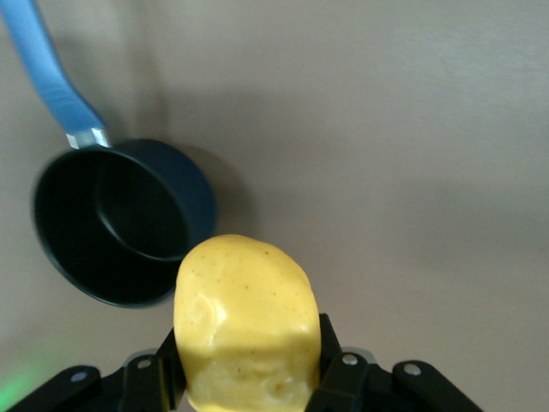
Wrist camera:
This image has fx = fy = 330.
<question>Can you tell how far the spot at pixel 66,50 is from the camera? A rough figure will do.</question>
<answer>35 centimetres</answer>
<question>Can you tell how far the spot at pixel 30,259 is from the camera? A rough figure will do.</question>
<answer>47 centimetres</answer>
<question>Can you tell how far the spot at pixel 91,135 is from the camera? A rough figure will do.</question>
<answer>29 centimetres</answer>
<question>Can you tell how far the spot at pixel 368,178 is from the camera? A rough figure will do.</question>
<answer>34 centimetres</answer>
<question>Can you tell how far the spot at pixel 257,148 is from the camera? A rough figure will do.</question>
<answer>35 centimetres</answer>
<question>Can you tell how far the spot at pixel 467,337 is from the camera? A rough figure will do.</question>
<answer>38 centimetres</answer>
